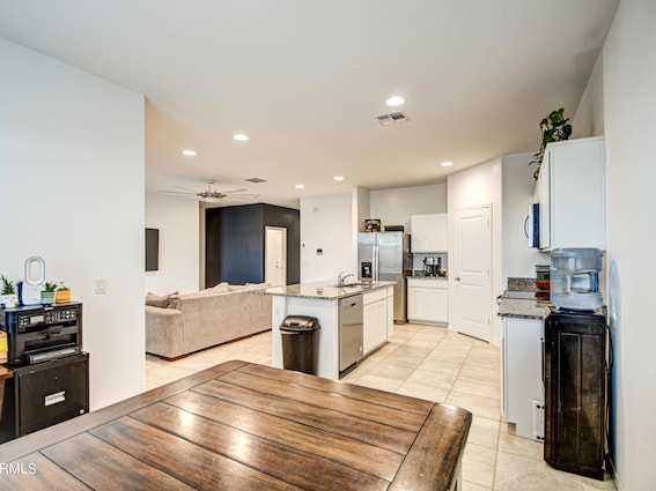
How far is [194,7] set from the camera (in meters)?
1.94

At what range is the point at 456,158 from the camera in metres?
5.14

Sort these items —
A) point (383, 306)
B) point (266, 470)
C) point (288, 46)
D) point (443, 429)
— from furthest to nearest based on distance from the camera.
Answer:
point (383, 306)
point (288, 46)
point (443, 429)
point (266, 470)

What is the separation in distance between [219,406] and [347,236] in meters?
6.70

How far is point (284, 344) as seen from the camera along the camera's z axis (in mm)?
3778

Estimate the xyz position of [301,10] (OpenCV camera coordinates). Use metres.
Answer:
(-0.15, -1.31, 1.98)

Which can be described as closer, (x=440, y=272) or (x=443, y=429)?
(x=443, y=429)

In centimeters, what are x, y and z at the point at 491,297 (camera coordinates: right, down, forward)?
(241, 77, 529)

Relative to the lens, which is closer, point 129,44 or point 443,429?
point 443,429

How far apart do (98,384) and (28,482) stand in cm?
211

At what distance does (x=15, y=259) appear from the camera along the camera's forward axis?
2.24 meters

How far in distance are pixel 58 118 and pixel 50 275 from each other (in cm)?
110

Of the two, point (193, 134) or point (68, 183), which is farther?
point (193, 134)

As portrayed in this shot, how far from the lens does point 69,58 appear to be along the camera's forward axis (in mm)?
2437

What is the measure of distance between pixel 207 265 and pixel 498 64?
884 centimetres

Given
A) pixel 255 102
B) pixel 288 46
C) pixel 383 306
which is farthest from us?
pixel 383 306

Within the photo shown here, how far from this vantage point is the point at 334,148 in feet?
15.0

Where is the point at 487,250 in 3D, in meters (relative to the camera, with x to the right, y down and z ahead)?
(2.39, 0.07, 5.36)

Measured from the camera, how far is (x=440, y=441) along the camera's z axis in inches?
40.6

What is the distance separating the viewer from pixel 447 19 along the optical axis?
2077mm

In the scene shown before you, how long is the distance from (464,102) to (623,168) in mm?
1607

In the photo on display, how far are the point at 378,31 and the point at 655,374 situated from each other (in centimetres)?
224

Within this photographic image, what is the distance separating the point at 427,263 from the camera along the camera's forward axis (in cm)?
699
